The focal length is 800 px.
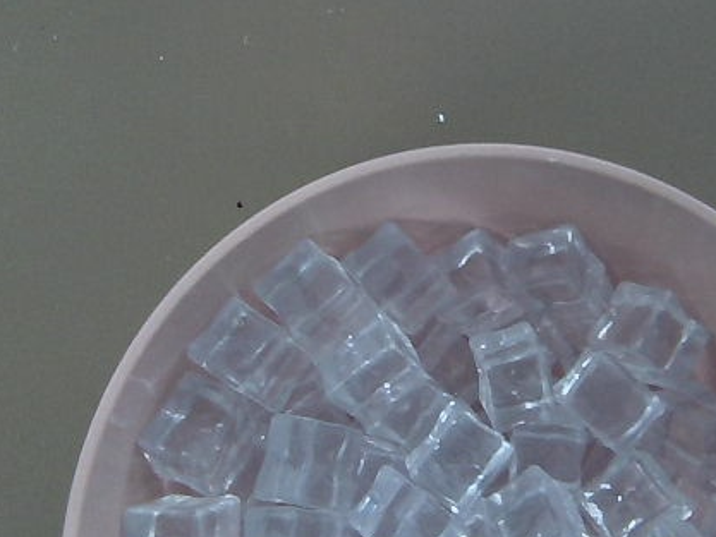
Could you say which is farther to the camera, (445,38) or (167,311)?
(445,38)

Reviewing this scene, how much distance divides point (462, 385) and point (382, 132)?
4.12 inches

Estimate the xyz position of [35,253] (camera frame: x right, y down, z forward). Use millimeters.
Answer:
(-118, -6, 299)

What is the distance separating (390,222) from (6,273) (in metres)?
0.157

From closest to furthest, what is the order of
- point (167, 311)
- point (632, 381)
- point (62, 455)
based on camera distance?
point (167, 311) < point (632, 381) < point (62, 455)

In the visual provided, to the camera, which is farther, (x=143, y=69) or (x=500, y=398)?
(x=143, y=69)

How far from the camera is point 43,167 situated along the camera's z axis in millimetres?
302

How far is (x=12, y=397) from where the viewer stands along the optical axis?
29.4 centimetres

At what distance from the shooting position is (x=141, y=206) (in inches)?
11.75

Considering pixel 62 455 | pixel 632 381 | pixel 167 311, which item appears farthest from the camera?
pixel 62 455

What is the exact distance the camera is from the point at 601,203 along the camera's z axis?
21.0 centimetres

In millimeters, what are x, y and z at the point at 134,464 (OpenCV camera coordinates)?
(-57, 50, 212)

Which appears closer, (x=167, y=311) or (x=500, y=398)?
(x=167, y=311)

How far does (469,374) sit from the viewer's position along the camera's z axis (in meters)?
0.239

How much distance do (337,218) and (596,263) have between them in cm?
7.7

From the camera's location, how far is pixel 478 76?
0.969 ft

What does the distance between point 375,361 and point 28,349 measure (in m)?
0.145

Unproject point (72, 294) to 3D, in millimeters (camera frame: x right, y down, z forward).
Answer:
(-103, 9, 296)

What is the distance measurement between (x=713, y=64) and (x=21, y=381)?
27.9cm

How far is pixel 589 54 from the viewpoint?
294 millimetres

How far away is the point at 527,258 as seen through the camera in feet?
0.753

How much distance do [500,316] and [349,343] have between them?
4.7 cm

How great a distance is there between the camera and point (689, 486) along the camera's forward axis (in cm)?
22.5
